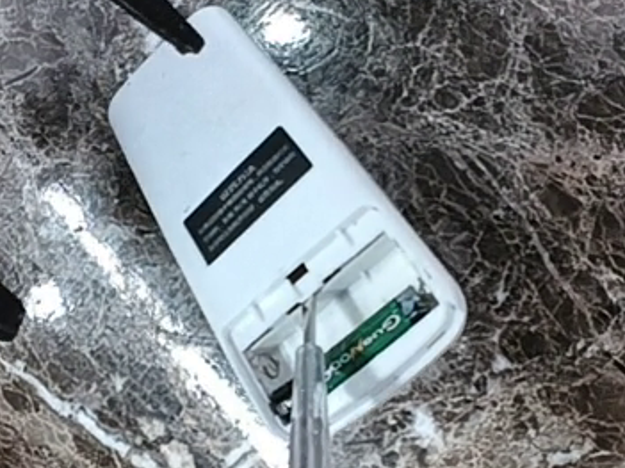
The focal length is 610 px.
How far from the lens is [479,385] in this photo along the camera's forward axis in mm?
178

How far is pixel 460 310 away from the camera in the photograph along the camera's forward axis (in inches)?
4.99

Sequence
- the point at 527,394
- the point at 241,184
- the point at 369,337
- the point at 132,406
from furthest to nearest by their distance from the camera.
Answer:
the point at 132,406, the point at 527,394, the point at 241,184, the point at 369,337

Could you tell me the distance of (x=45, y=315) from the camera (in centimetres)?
21.1

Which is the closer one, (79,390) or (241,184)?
(241,184)

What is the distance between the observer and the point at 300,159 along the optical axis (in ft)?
0.486

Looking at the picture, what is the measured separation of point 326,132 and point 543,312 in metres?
0.086

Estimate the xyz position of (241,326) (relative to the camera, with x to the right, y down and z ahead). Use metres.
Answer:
(-0.017, 0.022, 0.143)

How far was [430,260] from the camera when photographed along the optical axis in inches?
5.15

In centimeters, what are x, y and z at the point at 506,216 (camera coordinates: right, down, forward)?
(5.9, -0.6, 17.9)

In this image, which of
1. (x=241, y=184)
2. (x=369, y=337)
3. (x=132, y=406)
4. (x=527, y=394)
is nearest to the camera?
(x=369, y=337)

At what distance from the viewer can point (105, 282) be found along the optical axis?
0.676ft

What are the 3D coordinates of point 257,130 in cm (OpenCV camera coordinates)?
(-1.4, -2.7, 15.7)

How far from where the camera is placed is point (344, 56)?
7.57 inches

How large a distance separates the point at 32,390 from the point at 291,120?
14.6cm

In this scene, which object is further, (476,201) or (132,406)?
(132,406)

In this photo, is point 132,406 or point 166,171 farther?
point 132,406

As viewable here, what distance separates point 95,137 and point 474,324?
14.5 cm

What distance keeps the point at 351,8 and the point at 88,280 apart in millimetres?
131

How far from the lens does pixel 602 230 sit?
0.173 metres

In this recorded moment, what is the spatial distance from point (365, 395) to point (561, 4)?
0.139m

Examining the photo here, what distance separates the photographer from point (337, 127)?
192 millimetres
